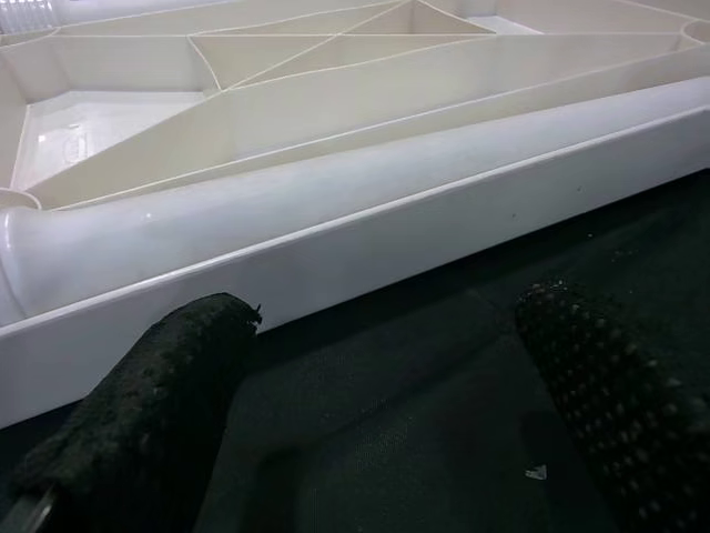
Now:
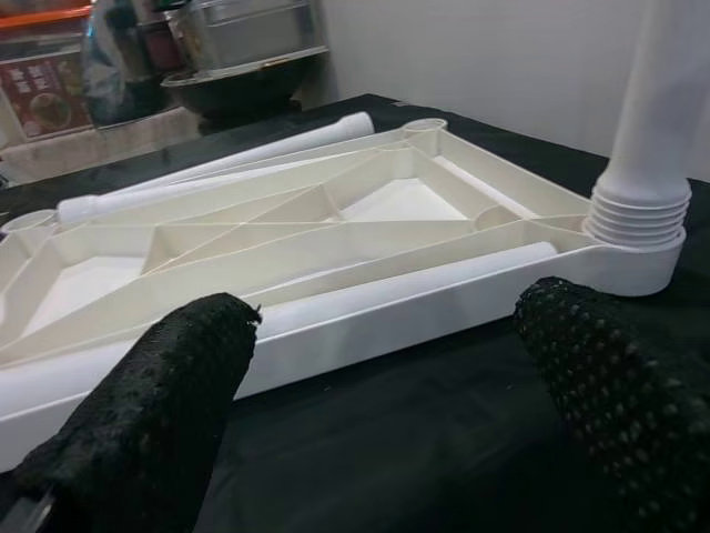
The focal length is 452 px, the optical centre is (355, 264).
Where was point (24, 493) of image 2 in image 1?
on the gripper
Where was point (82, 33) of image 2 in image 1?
out of view
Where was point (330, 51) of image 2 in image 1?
out of view
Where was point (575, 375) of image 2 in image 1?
on the gripper
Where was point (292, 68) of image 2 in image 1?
out of view
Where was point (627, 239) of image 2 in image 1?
out of view
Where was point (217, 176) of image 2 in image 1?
out of view
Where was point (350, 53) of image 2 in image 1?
out of view
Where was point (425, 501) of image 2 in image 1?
out of view
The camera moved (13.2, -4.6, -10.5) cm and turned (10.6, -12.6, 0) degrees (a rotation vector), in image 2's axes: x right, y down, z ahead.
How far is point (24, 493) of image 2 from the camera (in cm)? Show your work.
In image 1: it moves with the camera, so can't triangulate
Estimated depth ≈ 5.0 cm
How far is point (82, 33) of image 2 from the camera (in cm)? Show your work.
In image 1: out of view, so can't triangulate
Estimated depth ≈ 96.5 cm
